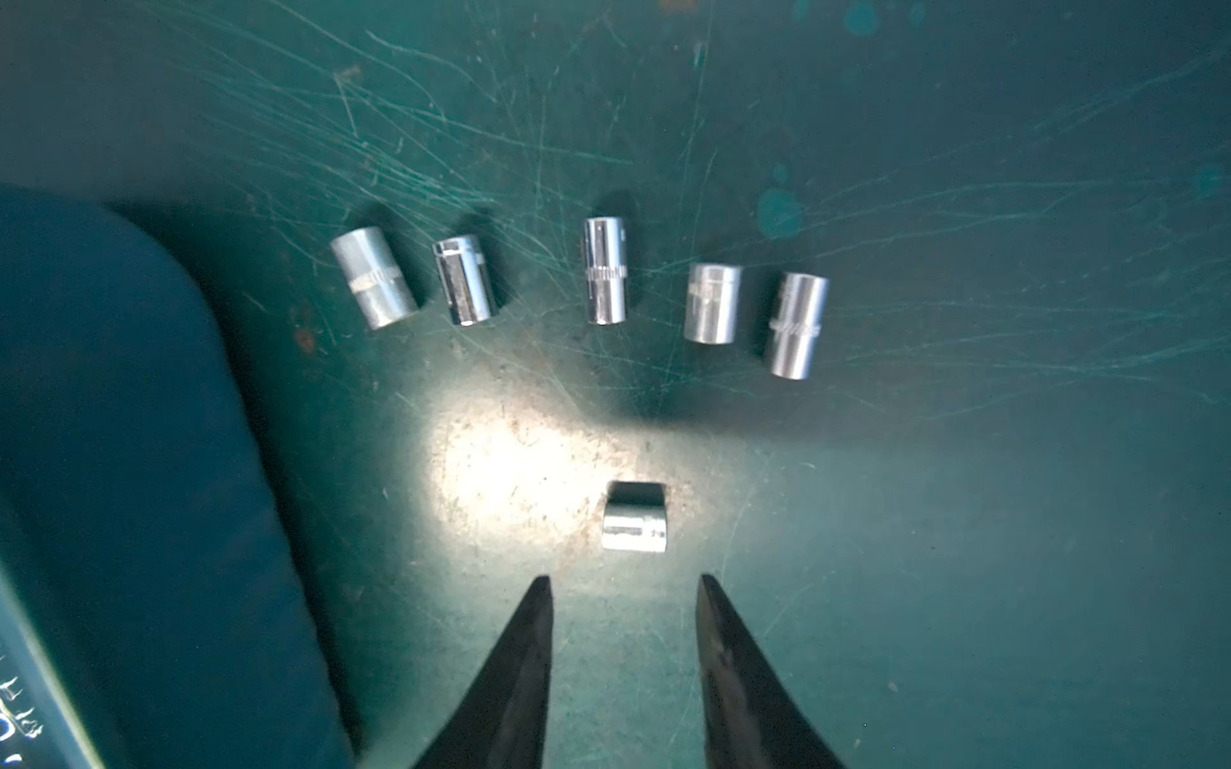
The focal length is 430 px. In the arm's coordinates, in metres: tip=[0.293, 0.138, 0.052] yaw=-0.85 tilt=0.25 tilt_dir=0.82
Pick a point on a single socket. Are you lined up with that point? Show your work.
Single socket: at (633, 518)
Going straight down, the gripper lands at: (617, 533)
Gap right in the image ~ 0.005 m
Gap up in the image ~ 0.004 m
Image right, in the arm's axes = (cos(yaw), sin(yaw)) = (cos(-0.85), sin(-0.85)) = (0.660, -0.751)
Image up, in the arm's axes = (-sin(yaw), cos(yaw)) = (0.751, 0.660)
Move = gap right * image right + gap up * image up = 0.005 * (0.660, -0.751) + 0.004 * (0.751, 0.660) = (0.006, -0.001) m
Target = tip + move = (0.293, 0.138) + (0.006, -0.001) = (0.299, 0.137) m
Length of the move = sqrt(0.006**2 + (-0.001)**2) = 0.006 m
Lined up (within 0.02 m)? 0.006 < 0.02, so yes
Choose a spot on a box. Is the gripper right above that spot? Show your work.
Box: at (133, 433)
Going straight down, the gripper lands at: (617, 533)
Gap right in the image ~ -0.104 m
Gap up in the image ~ 0.038 m
Image right, in the arm's axes = (cos(yaw), sin(yaw)) = (cos(-0.85), sin(-0.85)) = (0.660, -0.751)
Image up, in the arm's axes = (-sin(yaw), cos(yaw)) = (0.751, 0.660)
Move = gap right * image right + gap up * image up = -0.104 * (0.660, -0.751) + 0.038 * (0.751, 0.660) = (-0.040, 0.103) m
Target = tip + move = (0.293, 0.138) + (-0.040, 0.103) = (0.253, 0.241) m
Length of the move = sqrt((-0.040)**2 + 0.103**2) = 0.110 m
Lined up (within 0.02 m)? 0.110 >= 0.02, so no
